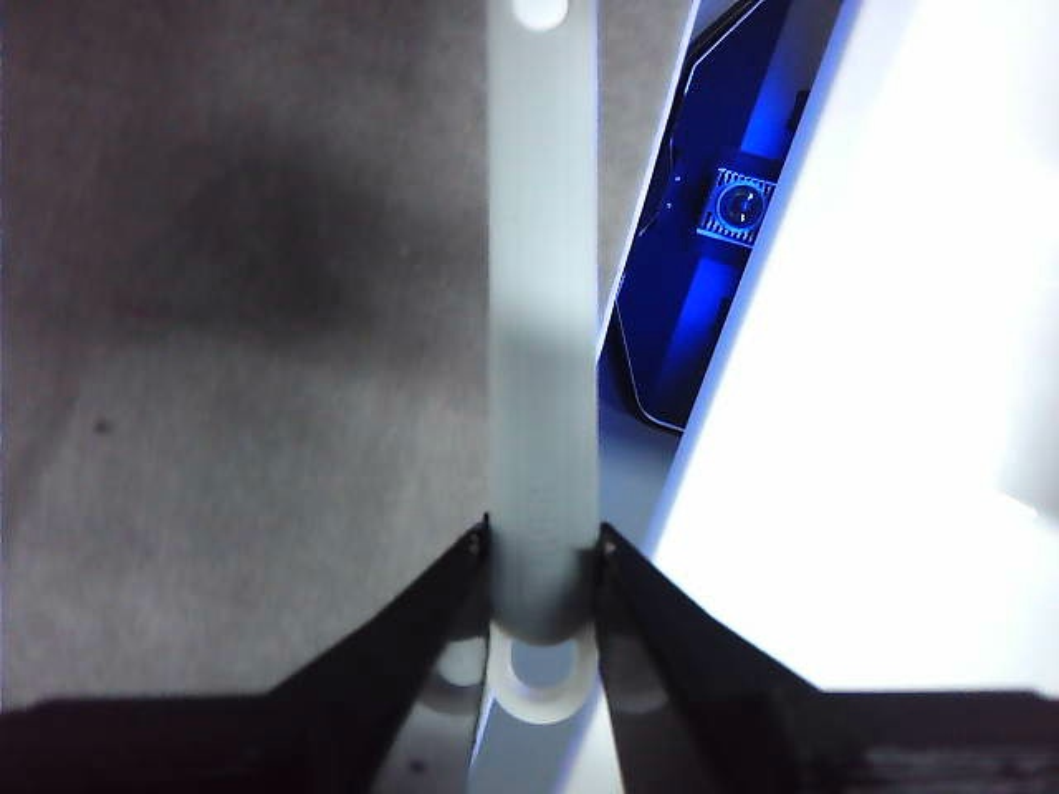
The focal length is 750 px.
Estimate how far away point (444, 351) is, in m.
0.25
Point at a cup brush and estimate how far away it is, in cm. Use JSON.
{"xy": [545, 331], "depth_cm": 11.5}
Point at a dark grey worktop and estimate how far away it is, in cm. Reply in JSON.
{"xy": [217, 331], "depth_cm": 24.8}
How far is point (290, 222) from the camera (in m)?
0.24
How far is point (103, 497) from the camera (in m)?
0.26
